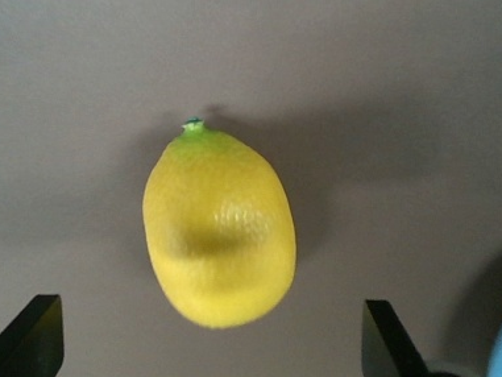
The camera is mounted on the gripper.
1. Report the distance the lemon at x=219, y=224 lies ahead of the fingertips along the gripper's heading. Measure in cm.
3.0 cm
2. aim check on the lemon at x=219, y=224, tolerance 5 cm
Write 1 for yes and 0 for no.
1
